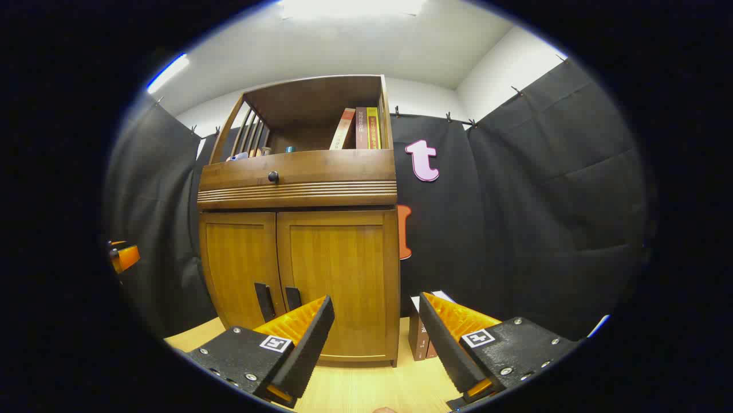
Question: Depth-wise, the surface at 441,160 or the handles @ 264,299: which comes first?
Options: the surface at 441,160 | the handles @ 264,299
Answer: the handles @ 264,299

Question: distance camera the surface at 346,98
Options: 24 inches | 16 inches
Answer: 24 inches

Question: Compare the depth of the surface at 502,286 and the surface at 260,334; which is closer to the camera?
Options: the surface at 502,286 | the surface at 260,334
Answer: the surface at 260,334

Question: What distance is there between the surface at 502,286 and the handles @ 264,299?
Options: 41 inches | 66 inches
Answer: 41 inches

Question: does the surface at 429,300 sit further than 4 inches away from the lens
Options: No | Yes
Answer: Yes

